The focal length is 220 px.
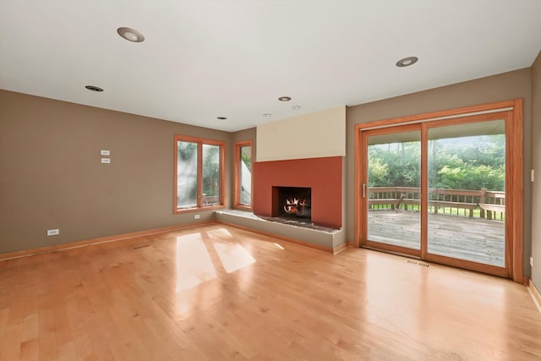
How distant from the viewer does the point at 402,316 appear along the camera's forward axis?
2010mm

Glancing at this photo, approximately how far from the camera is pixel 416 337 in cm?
175

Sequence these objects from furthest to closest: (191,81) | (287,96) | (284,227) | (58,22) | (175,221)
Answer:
(175,221), (284,227), (287,96), (191,81), (58,22)

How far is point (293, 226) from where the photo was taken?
14.0 ft

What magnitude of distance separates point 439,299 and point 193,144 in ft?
17.9

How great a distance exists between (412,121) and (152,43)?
142 inches

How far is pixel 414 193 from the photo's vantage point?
11.6 feet

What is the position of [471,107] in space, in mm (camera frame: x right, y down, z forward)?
(2642, -957, 2947)

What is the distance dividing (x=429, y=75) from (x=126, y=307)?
430 centimetres

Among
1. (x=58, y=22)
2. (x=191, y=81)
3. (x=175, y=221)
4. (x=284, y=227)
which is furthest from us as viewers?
(x=175, y=221)

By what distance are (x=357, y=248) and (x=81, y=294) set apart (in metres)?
3.86

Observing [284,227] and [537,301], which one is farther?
[284,227]

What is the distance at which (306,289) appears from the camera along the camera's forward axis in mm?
2500

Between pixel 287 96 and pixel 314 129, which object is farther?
pixel 314 129

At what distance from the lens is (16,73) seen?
9.37 feet

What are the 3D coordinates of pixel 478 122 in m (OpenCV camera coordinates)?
(2.78, -0.78, 3.00)

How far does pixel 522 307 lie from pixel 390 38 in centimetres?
286

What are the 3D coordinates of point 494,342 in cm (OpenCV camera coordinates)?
(170, 123, 169)

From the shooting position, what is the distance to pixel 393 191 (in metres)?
3.77

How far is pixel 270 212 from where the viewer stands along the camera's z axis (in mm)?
5223

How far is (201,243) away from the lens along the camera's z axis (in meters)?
4.23

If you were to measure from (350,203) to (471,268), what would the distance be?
1811mm

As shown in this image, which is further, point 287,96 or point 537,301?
point 287,96
